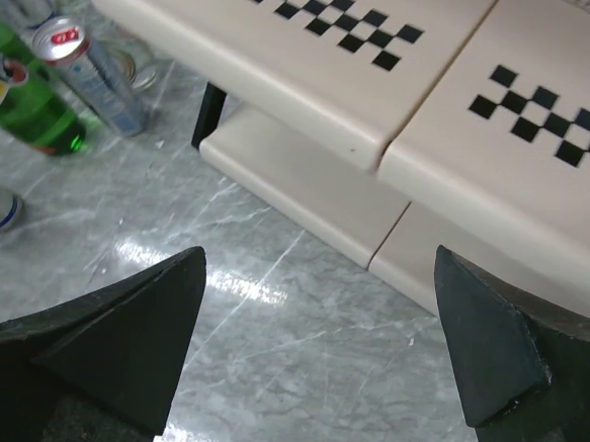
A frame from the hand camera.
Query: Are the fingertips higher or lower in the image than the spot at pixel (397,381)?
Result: higher
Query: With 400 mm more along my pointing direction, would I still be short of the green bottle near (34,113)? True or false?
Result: false
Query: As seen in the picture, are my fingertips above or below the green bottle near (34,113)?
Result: below
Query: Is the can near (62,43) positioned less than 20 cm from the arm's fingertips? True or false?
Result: false
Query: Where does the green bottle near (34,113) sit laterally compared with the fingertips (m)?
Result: 0.310 m left
